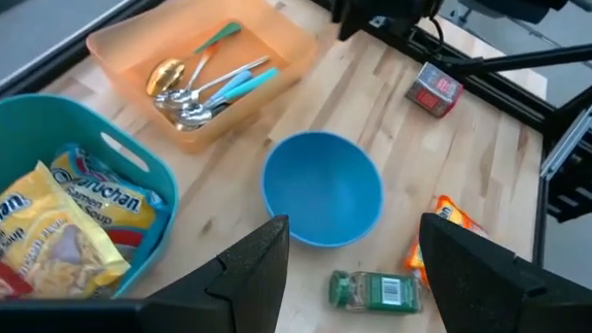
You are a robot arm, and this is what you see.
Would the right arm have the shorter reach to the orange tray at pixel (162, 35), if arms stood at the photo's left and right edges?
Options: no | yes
no
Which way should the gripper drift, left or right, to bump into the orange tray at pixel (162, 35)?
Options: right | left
left
